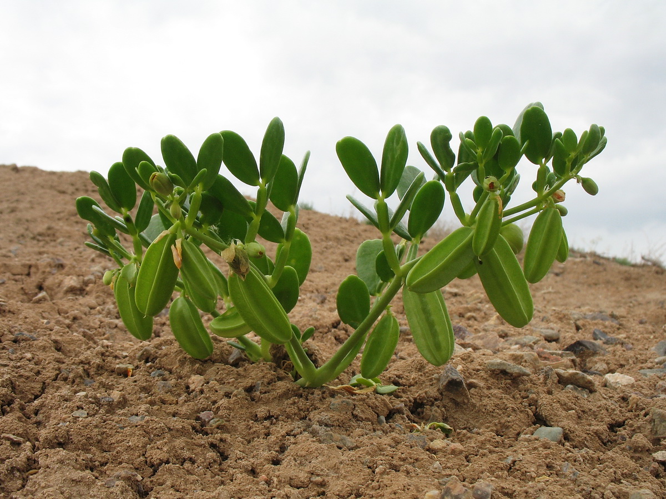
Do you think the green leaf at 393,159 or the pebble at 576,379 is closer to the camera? The green leaf
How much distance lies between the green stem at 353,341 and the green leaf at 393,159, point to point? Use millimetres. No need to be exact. Approximately 69 mm
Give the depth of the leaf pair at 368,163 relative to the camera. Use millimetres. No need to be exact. Approximately 269 mm
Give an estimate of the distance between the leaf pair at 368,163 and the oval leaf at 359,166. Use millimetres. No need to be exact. Approximately 3 mm
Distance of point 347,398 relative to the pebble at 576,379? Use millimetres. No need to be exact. Approximately 94 mm
